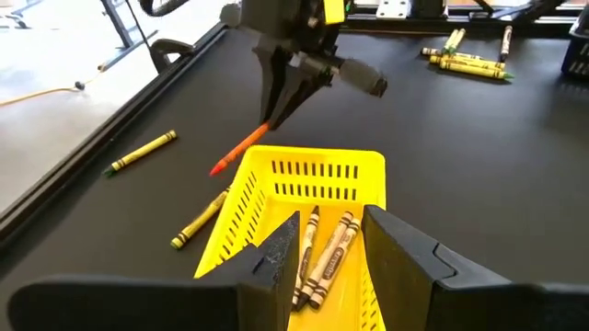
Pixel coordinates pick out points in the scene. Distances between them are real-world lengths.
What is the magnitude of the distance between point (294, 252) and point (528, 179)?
0.29 m

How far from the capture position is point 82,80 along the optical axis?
2.28m

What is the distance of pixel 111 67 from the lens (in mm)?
2389

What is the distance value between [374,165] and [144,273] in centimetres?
21.0

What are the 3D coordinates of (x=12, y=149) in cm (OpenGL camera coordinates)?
(-172.0, 11.5, -178.1)

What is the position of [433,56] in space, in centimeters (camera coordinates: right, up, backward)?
(19.7, 16.2, -42.8)

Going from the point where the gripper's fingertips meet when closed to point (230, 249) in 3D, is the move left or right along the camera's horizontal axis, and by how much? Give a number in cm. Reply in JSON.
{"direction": "left", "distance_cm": 5.8}

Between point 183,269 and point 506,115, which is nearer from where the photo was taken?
point 183,269

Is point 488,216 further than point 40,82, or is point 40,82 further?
point 40,82

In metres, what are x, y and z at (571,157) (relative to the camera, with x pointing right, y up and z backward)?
(0.273, 0.011, -0.292)

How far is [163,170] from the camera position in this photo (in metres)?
0.33

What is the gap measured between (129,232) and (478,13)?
590 mm

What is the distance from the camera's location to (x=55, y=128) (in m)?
1.89

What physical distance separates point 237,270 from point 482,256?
239 millimetres

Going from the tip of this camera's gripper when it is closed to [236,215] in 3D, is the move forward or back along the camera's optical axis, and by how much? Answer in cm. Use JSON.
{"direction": "forward", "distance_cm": 11.6}

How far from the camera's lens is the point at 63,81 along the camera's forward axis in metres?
2.30

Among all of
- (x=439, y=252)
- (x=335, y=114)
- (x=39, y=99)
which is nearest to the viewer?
(x=439, y=252)

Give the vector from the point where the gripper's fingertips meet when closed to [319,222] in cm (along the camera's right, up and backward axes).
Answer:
(1.0, -2.8, -15.3)

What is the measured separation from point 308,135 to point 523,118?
0.25 m

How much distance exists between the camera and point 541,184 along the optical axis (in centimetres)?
27.4

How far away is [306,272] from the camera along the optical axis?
233 mm

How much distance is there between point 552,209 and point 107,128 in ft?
1.57

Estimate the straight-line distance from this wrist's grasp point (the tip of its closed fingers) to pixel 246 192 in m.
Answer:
0.14

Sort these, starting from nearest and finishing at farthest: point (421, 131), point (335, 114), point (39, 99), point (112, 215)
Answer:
point (112, 215), point (421, 131), point (335, 114), point (39, 99)

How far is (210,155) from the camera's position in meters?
0.34

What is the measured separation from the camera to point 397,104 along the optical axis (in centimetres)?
37.4

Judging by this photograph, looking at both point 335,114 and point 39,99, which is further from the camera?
point 39,99
